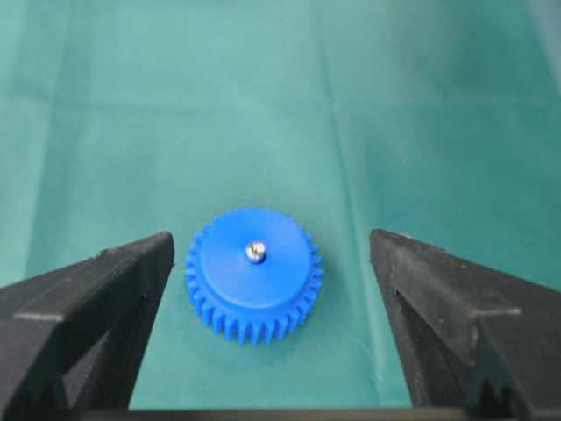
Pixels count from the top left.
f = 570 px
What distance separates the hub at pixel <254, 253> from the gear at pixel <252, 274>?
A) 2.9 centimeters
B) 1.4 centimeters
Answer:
B) 1.4 centimeters
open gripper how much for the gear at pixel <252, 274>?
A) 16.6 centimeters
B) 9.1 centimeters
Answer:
B) 9.1 centimeters
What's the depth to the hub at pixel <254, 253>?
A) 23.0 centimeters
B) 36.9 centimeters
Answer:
B) 36.9 centimeters
